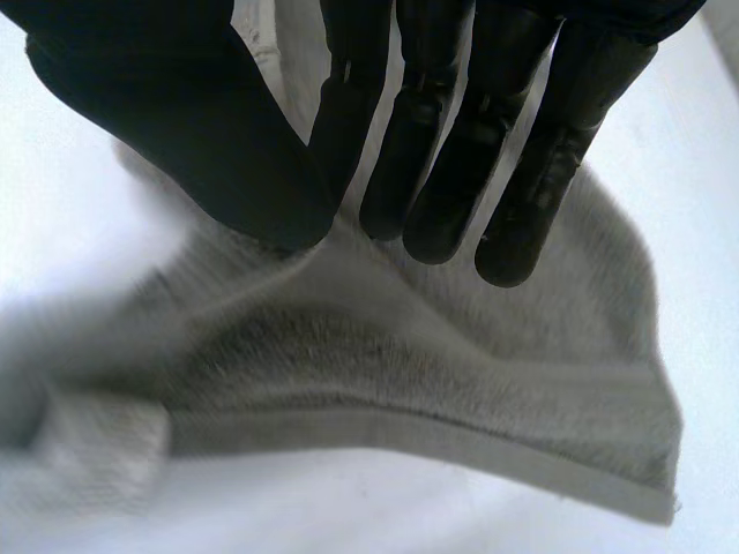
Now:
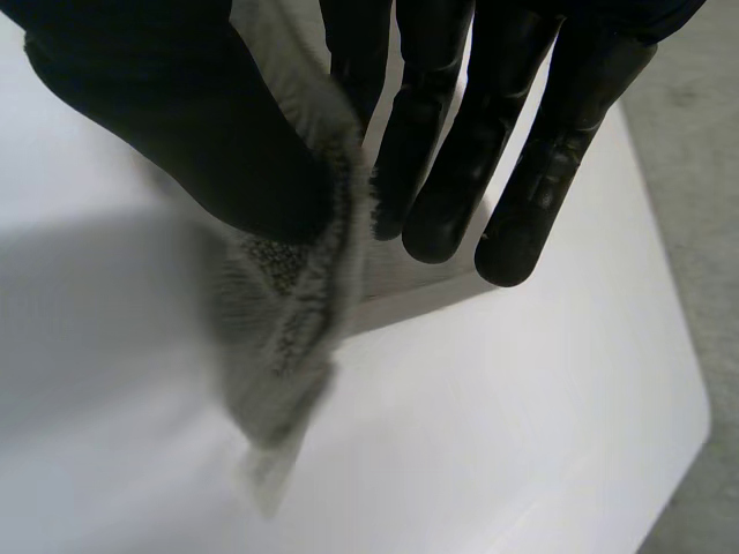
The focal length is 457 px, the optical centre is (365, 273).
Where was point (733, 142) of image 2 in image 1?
out of view
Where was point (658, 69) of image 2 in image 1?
out of view
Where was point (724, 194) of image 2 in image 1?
out of view
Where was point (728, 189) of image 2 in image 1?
out of view
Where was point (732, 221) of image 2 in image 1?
out of view
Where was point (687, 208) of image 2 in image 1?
out of view
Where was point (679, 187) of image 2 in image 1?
out of view
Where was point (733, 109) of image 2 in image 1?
out of view
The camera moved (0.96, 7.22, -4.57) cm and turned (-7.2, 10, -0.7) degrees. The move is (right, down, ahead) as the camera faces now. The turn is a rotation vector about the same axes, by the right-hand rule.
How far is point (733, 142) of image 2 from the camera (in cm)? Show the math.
In image 1: out of view, so can't triangulate
Estimated depth ≈ 55.7 cm
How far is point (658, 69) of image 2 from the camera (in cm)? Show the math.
In image 1: out of view, so can't triangulate
Estimated depth ≈ 59.8 cm
